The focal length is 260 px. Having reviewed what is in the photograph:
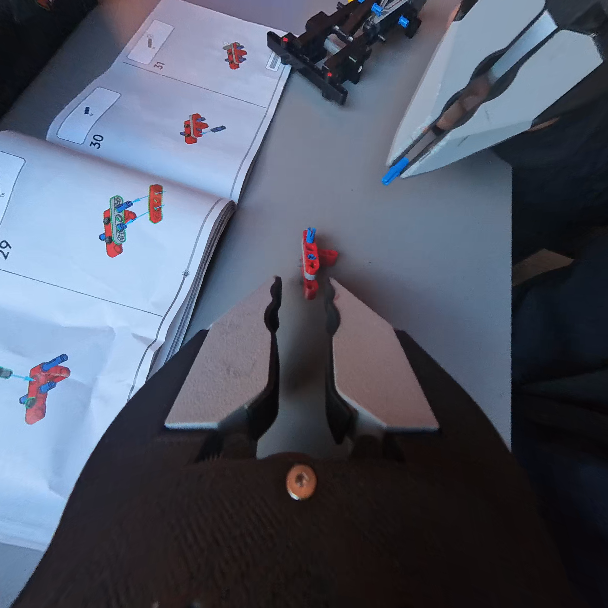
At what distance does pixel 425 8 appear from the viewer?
0.953 ft

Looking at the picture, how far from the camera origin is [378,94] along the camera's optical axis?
0.234 meters

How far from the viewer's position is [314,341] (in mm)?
157

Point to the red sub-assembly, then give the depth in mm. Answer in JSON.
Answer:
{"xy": [312, 263], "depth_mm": 145}

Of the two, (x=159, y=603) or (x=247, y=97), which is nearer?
(x=159, y=603)

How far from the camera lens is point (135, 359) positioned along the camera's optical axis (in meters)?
0.127

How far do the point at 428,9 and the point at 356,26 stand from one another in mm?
156

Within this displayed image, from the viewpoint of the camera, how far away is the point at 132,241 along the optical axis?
137mm

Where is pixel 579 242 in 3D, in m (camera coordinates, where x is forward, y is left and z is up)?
(0.309, -0.334, 0.075)

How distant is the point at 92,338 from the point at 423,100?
204 millimetres

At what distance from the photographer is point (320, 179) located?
195mm

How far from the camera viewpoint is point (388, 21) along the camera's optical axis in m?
0.227

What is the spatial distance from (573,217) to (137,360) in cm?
41.7

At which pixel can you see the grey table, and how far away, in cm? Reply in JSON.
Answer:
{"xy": [411, 279], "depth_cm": 18.1}

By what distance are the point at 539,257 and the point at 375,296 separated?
15.71 inches

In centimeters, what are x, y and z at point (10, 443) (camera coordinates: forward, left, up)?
(11.6, 13.3, -6.3)

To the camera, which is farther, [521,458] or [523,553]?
[521,458]

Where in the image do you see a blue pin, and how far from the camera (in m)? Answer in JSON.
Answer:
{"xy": [394, 171], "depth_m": 0.133}

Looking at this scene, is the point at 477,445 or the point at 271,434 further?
the point at 271,434

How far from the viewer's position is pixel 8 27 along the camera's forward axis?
161 mm
